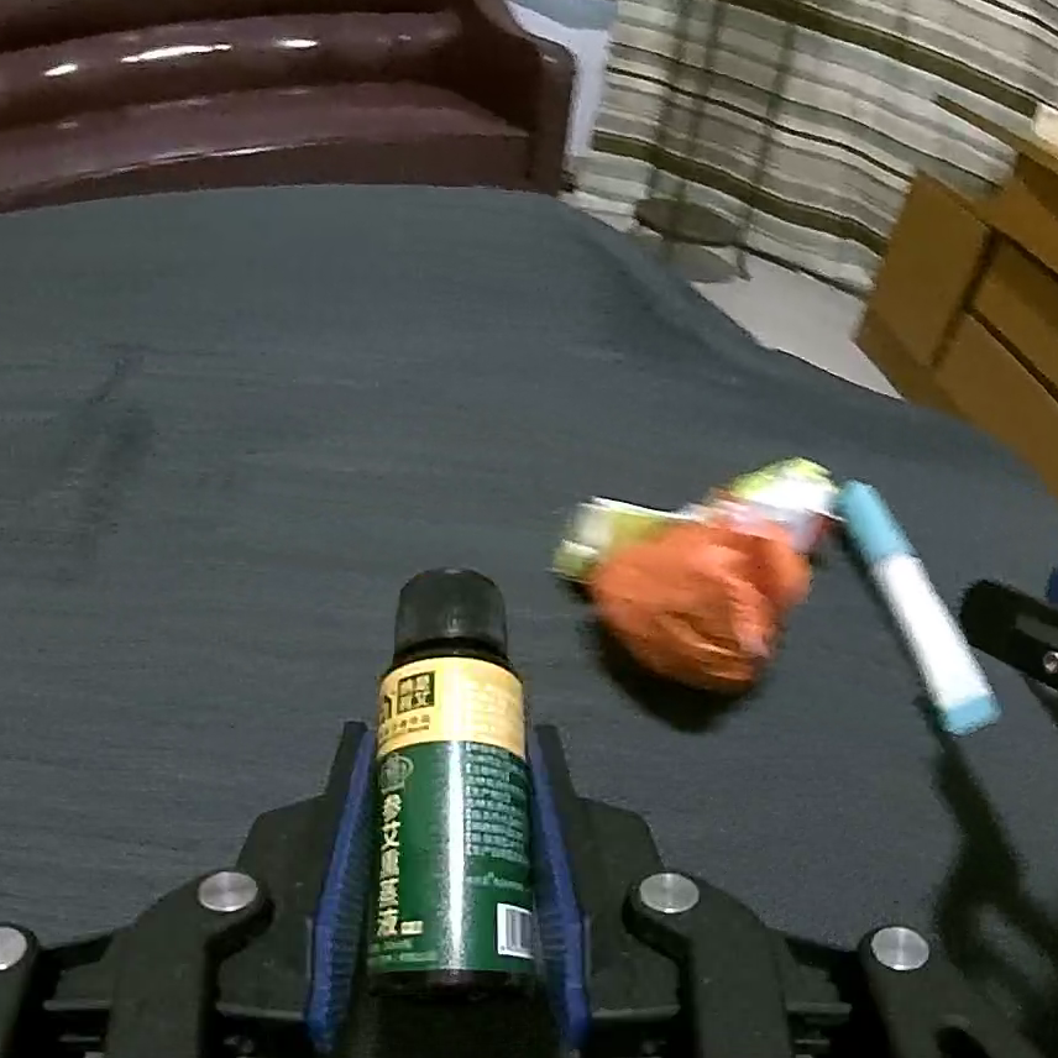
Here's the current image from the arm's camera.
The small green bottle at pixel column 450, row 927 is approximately 0.8 inches in width.
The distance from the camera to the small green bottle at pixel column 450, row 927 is 3.4 inches.
